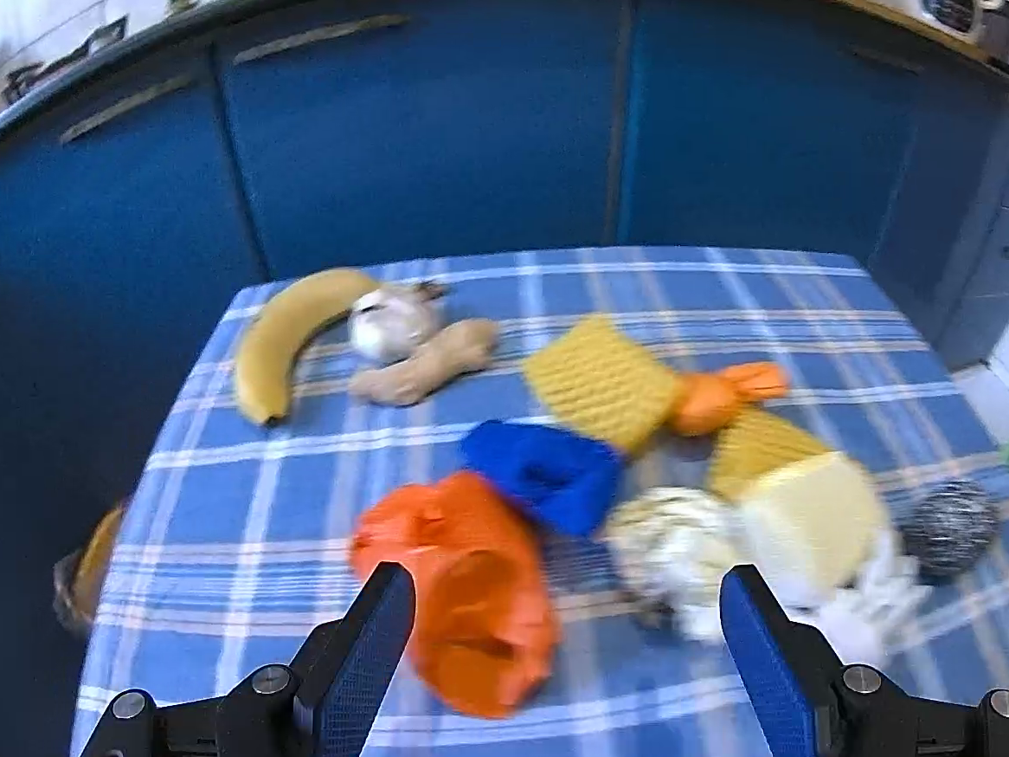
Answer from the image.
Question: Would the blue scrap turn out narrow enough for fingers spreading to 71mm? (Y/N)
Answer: Y

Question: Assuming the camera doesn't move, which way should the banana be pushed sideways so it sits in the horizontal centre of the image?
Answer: right

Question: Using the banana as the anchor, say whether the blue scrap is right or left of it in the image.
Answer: right

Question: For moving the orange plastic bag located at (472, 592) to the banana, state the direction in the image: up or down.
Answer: up

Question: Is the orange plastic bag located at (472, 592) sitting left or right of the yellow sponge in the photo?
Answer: left

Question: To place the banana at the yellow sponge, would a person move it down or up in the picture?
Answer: down

